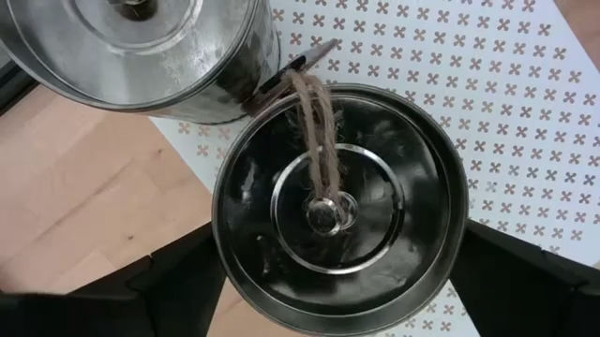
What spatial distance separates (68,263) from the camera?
0.318m

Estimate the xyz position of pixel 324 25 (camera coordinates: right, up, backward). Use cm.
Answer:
(1.2, 7.8, -16.0)

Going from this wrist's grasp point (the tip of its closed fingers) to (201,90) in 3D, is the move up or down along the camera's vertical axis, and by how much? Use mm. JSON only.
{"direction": "up", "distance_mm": 42}

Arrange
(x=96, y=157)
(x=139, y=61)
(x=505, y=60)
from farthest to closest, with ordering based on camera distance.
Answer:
(x=96, y=157)
(x=505, y=60)
(x=139, y=61)

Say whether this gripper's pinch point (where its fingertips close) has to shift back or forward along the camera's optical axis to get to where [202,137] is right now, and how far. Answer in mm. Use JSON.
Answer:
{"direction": "forward", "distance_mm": 58}

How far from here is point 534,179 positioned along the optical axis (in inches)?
6.71

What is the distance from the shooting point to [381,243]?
0.088m

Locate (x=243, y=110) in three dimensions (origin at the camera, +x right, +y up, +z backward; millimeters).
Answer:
(-29, 30, -149)

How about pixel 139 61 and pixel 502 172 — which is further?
pixel 502 172

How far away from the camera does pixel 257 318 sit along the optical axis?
1.069 feet

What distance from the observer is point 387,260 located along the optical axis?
0.289 ft

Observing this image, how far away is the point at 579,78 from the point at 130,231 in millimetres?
380

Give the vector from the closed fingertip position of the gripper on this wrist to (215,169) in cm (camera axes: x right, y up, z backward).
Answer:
(-5.9, 2.0, -6.0)

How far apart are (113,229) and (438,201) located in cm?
33.2

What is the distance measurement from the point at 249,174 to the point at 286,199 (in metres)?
0.013

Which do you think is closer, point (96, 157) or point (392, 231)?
point (392, 231)

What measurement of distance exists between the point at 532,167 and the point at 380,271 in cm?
13.8

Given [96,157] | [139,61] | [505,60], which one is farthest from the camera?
[96,157]

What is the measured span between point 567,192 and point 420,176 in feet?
0.479

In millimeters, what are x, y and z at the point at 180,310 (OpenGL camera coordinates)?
(-29, -33, -72)

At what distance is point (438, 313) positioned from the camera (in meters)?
0.182

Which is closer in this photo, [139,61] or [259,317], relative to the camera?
[139,61]

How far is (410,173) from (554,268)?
0.124ft

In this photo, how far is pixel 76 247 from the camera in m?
0.317

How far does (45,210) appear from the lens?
0.312 meters

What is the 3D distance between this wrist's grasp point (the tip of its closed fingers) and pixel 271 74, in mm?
77

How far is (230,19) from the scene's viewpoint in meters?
0.077
